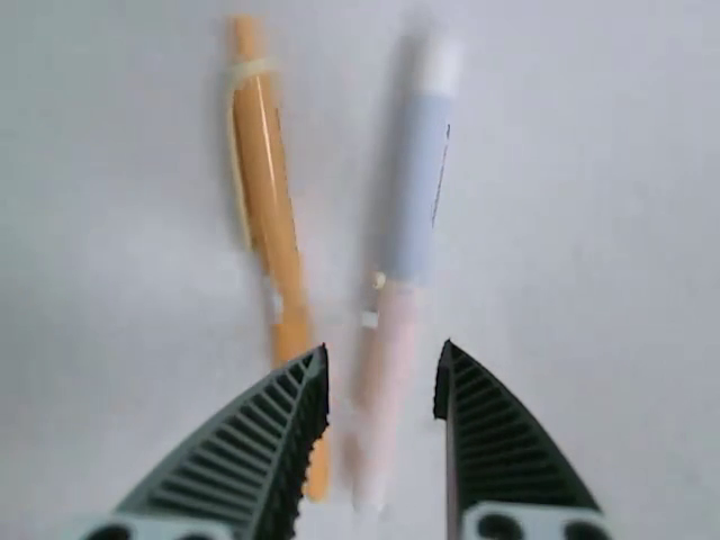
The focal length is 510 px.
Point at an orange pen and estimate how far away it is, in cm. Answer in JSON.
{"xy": [253, 117], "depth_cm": 13.8}
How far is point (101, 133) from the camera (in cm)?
14.1
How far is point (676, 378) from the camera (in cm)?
17.1
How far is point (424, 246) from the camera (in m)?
0.15
